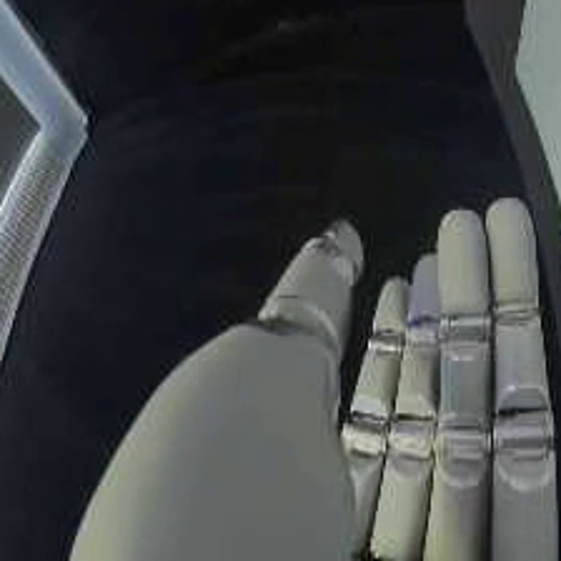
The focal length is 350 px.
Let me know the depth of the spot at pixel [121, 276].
41.8 in or so.

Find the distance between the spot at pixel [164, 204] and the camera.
44.2 in from the camera.

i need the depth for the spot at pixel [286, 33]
It's 49.4 in away.

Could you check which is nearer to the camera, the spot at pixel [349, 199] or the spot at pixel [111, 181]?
Going with the spot at pixel [349, 199].

